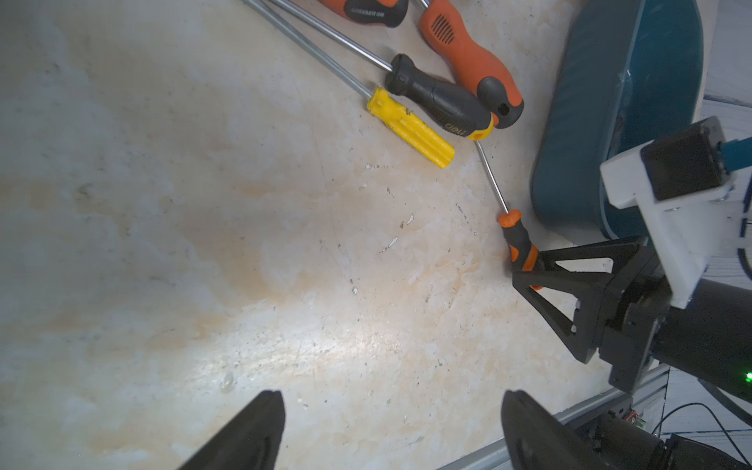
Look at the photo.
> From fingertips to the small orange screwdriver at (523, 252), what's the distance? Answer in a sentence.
From the fingertips, the distance to the small orange screwdriver at (523, 252) comes to 20.0 cm.
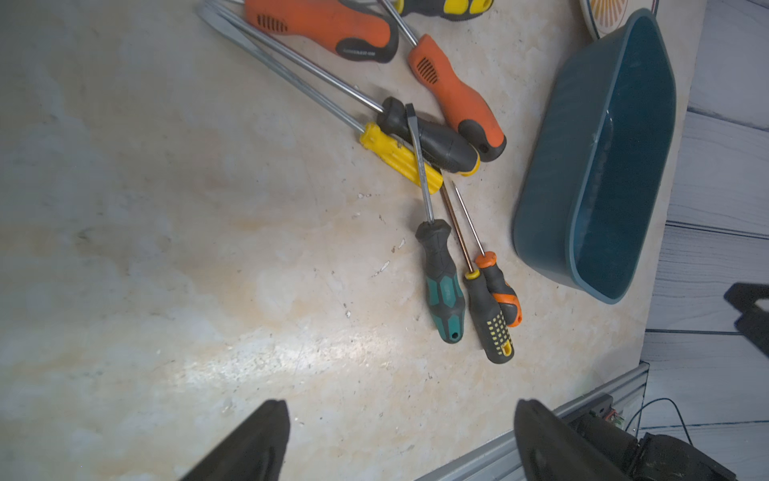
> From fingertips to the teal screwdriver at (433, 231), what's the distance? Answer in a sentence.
From the fingertips, the distance to the teal screwdriver at (433, 231) comes to 12.3 cm.
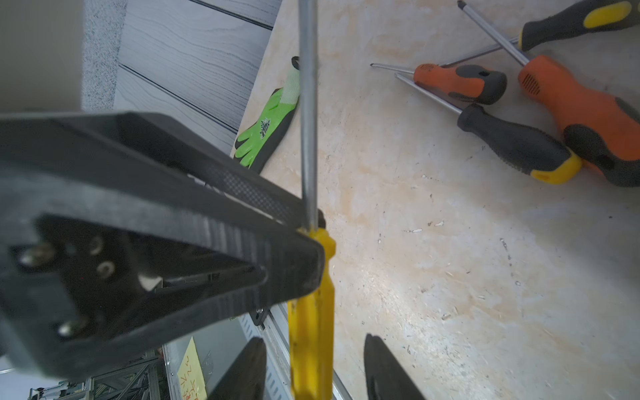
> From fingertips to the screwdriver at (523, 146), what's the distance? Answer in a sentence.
From the fingertips, the distance to the screwdriver at (523, 146) comes to 19.0 cm.
